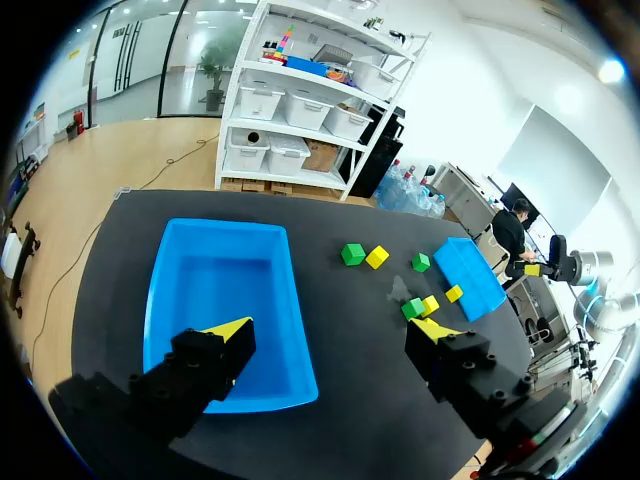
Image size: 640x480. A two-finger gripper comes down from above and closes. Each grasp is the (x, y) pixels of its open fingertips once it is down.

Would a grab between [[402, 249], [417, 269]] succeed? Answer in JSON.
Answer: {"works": false, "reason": "slips"}

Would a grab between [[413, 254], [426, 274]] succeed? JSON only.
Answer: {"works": true}

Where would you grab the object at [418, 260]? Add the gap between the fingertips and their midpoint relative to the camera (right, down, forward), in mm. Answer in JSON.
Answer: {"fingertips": [[409, 257], [427, 274]], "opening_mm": 62, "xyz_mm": [213, 51, 473]}

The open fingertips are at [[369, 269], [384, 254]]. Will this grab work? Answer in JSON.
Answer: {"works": true}

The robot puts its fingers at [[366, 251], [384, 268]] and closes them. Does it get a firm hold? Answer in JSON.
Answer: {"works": true}

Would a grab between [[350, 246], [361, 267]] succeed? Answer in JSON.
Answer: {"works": true}

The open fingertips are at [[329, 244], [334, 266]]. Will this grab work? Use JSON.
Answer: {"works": false, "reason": "misses"}

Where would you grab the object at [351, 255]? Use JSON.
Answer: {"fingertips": [[340, 241], [358, 274]]}

